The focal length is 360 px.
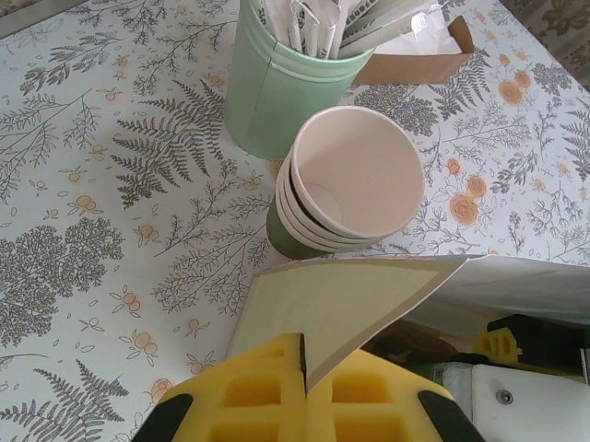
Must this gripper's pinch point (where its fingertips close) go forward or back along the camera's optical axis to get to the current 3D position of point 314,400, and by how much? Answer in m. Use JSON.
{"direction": "back", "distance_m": 0.032}

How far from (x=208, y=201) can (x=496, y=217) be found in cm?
34.7

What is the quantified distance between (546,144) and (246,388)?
58.5 cm

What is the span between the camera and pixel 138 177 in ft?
1.107

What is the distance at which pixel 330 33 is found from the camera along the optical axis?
0.201m

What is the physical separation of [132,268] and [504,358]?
288mm

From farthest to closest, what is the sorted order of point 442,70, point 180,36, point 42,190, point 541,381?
point 442,70 → point 180,36 → point 42,190 → point 541,381

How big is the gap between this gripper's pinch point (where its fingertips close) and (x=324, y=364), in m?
0.021

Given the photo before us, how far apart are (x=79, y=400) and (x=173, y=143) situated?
9.30 inches

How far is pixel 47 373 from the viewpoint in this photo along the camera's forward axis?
27.7 centimetres

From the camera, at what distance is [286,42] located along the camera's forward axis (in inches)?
9.10

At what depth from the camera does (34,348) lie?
0.916 ft

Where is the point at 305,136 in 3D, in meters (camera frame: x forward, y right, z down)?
(0.226, 0.005, -0.053)

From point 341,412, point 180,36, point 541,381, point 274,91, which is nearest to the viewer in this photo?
point 341,412

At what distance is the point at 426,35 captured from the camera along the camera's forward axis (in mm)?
433

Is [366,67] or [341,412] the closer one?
[341,412]

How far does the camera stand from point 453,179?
1.448 feet

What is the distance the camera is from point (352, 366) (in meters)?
0.073

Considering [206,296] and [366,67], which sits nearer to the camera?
[206,296]

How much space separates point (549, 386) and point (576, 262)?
417 mm

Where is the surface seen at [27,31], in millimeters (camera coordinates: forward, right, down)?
(346, -263, -185)

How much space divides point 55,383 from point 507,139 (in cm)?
57.2

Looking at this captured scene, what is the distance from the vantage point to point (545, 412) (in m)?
0.135

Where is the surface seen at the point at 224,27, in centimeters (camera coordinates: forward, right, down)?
(41.0, -8.5, -22.4)

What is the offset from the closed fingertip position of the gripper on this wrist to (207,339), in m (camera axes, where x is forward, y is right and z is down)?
(0.222, -0.081, 0.070)

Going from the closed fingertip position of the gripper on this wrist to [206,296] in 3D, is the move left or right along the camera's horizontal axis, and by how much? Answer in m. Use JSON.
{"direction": "left", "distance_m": 0.085}

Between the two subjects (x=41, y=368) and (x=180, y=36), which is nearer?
(x=41, y=368)
